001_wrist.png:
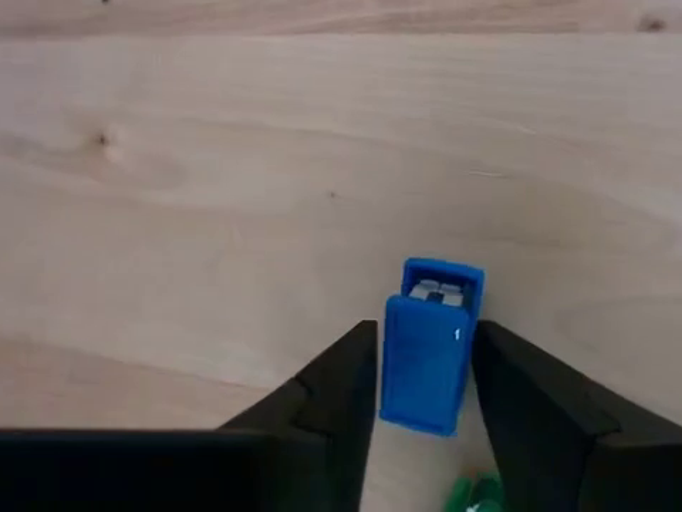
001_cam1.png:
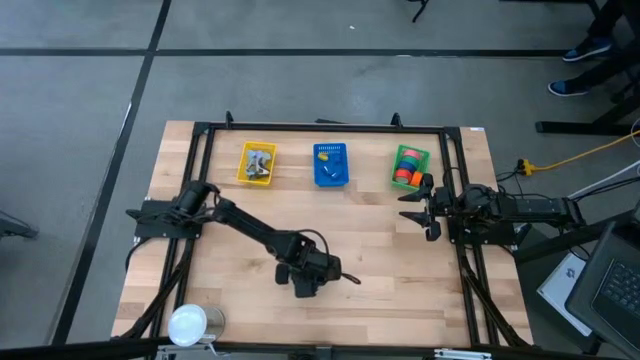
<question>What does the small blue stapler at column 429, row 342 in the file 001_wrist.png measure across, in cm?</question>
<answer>1.8 cm</answer>
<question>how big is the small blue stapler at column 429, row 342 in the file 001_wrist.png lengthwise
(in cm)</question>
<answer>3.7 cm</answer>
